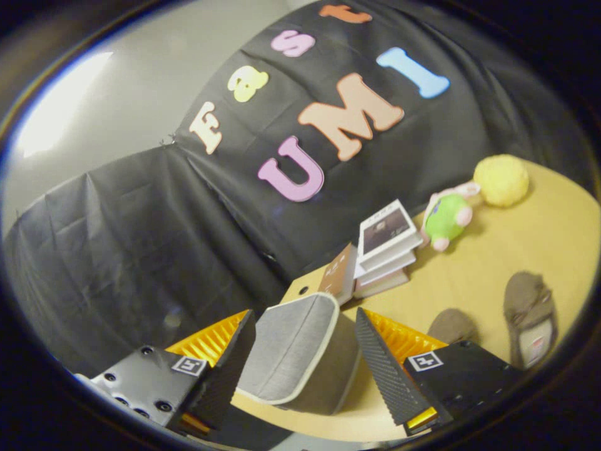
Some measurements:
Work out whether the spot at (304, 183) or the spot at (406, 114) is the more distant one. the spot at (304, 183)
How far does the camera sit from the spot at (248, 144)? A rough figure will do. approx. 98 cm
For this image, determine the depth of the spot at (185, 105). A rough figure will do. approx. 102 cm
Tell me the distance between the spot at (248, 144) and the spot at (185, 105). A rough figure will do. approx. 72 cm
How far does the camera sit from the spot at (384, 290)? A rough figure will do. approx. 47 cm
